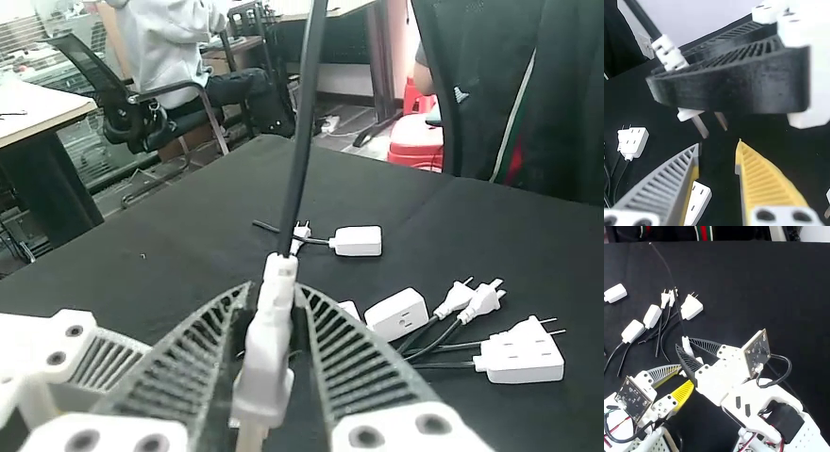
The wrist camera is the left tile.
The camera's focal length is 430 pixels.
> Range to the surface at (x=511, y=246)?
Approximately 40.8 cm.
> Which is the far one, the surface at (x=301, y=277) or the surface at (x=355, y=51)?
Probably the surface at (x=355, y=51).
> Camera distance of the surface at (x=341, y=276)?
Close to 42.5 cm.
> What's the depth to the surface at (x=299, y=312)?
Looks like 11.6 cm.
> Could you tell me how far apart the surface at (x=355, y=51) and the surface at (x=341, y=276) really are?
About 181.9 cm, straight-line.
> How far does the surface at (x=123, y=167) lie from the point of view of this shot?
The camera is 204.6 cm from the surface at (x=123, y=167).
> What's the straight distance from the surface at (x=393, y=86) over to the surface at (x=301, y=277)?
Straight line: 178.2 cm.
